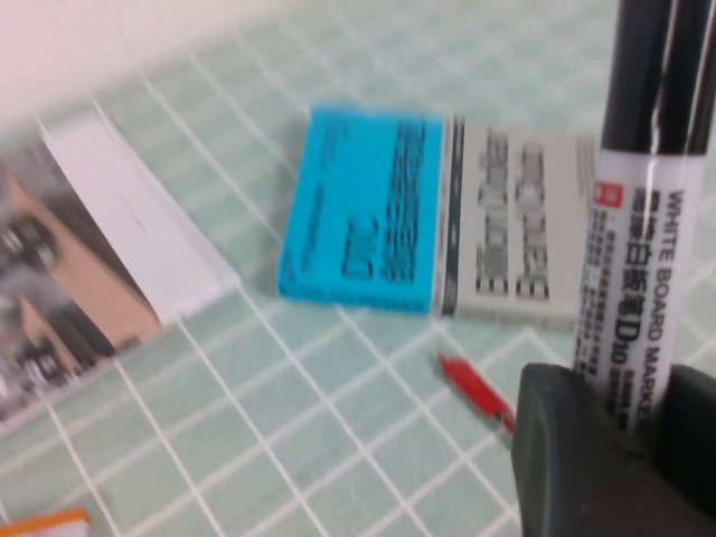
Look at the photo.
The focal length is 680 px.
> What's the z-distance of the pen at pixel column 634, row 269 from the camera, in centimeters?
9.8 centimeters
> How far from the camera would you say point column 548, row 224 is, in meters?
0.528 meters
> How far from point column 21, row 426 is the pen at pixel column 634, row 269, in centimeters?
45.0 centimeters
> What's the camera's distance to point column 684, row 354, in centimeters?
48.4 centimeters
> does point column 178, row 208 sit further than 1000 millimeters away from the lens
nope
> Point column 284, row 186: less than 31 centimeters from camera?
nope
